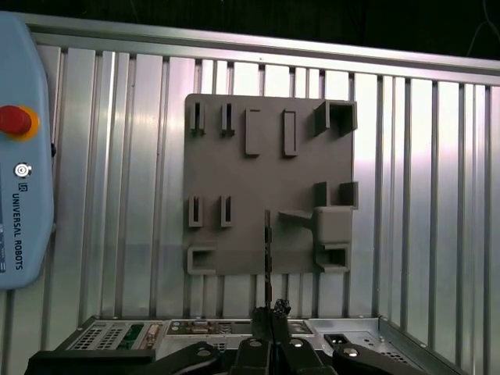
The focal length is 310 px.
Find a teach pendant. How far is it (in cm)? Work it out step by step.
Position in the image: (23, 156)
Endpoints: (26, 27), (26, 285)
Size in pixels = 285 - 27 = 258 px
Real size ≈ 27.4 cm
Depth = focal length × real size / size in pixels = 310 × 27.4 / 258 = 32.9 cm
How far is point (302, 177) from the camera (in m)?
0.381
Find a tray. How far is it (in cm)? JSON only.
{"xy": [266, 164], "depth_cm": 37.7}
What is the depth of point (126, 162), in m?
0.365
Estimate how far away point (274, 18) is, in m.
1.203
